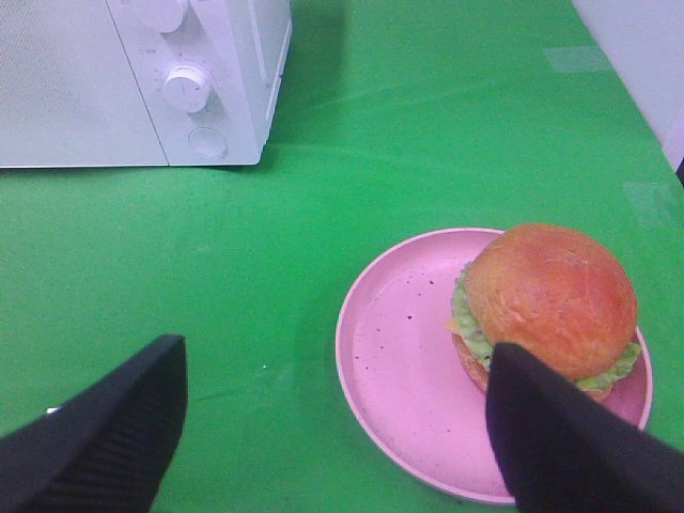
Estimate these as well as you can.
TCP delta to the round button at [186, 91] (inches) = 5.1 to the left / 1.2 up / 14.8 forward
fingertips to the burger (inches) = 8.4
the pink speckled plate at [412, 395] forward offset from the jaw tips along the gripper's pointing direction (inches) = 8.3
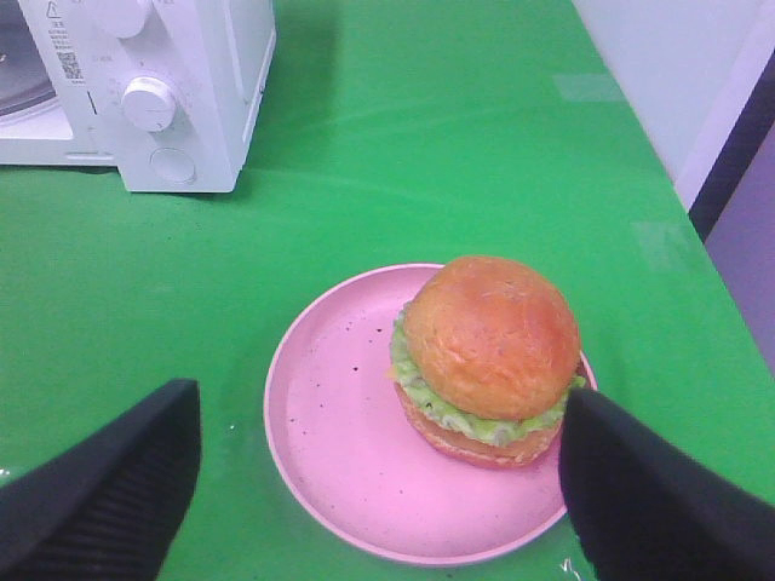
TCP delta to the round button at [149, 103] (inches) = 6.7 to the left / 1.3 up / 14.4 forward
fingertips to the burger (inches) = 8.1
the pink speckled plate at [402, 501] forward offset from the jaw tips along the gripper's pointing direction (inches) = 7.4
